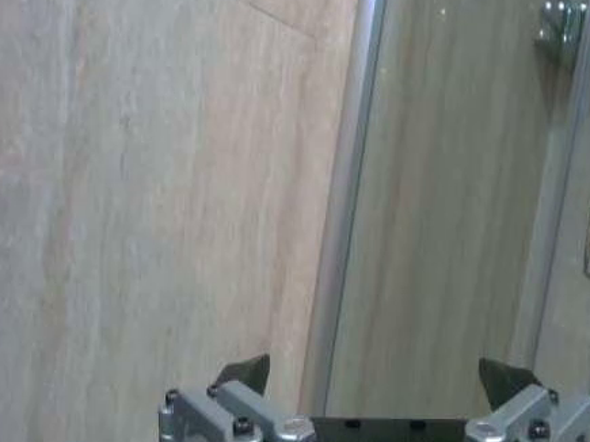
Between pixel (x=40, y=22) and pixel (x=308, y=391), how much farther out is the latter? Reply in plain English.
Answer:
The distance from the camera to pixel (x=308, y=391) exceeds that to pixel (x=40, y=22) by 258 millimetres.
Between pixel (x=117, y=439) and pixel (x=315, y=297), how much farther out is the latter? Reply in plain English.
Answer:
The distance from the camera to pixel (x=315, y=297) exceeds that to pixel (x=117, y=439) by 147 millimetres.
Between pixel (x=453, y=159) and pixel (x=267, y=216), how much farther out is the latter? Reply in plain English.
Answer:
The distance from the camera to pixel (x=267, y=216) exceeds that to pixel (x=453, y=159) by 92 millimetres.
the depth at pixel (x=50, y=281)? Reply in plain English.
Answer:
From the viewpoint of this photo, pixel (x=50, y=281) is 524 millimetres away.
